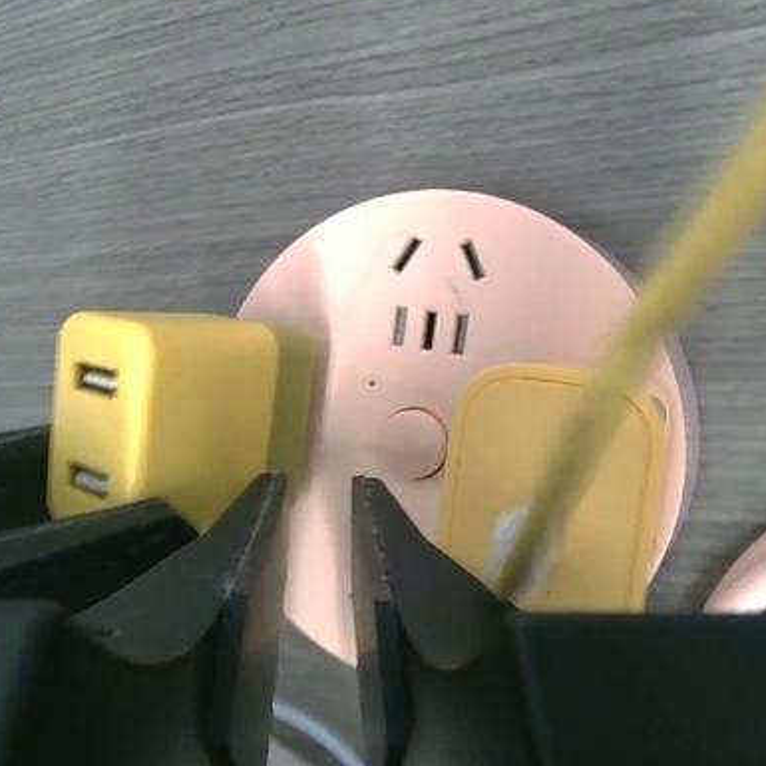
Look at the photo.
After mirroring the image left-to-right, would the yellow charger block at (176,404) sit to the right or left of the round pink socket? right
With x set to the round pink socket's center column, would img[:, x:] contain the yellow charger block at (176,404)'s center? no
Sweeping a ruler's edge bottom-to-top across the picture, which object does it meet first, the round pink socket or the yellow charger block at (176,404)? the yellow charger block
If this image were a map with north pointing up, which of the yellow charger block at (176,404) or the round pink socket would lie further north? the round pink socket
